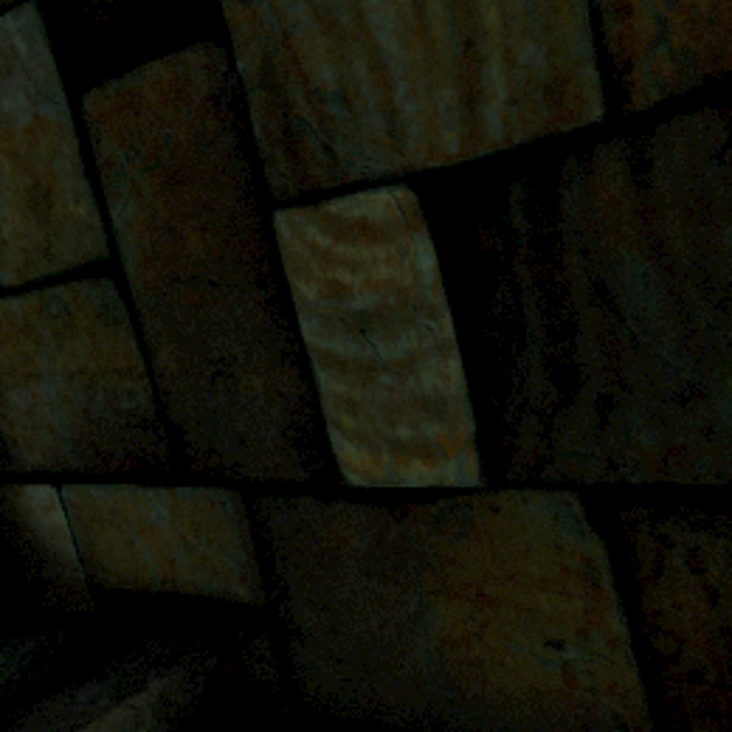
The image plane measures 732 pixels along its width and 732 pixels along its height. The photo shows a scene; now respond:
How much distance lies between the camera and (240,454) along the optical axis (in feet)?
4.48

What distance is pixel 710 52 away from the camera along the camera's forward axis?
0.77 m

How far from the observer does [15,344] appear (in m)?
1.68

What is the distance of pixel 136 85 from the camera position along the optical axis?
1285 mm

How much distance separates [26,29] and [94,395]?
1.89 ft

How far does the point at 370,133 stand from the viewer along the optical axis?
1049 millimetres

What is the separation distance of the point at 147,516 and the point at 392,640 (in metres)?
0.51

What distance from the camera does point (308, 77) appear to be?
108 cm

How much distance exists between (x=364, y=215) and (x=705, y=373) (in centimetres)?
45

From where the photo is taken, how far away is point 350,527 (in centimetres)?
126

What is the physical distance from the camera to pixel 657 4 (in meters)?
0.79

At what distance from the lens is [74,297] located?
1.52 metres

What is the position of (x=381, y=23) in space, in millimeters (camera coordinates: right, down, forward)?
(23, -383, 996)

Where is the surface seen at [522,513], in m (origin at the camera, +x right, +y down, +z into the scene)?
(0.19, 0.17, 1.06)

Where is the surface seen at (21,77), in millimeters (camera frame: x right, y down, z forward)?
(-515, -446, 1448)
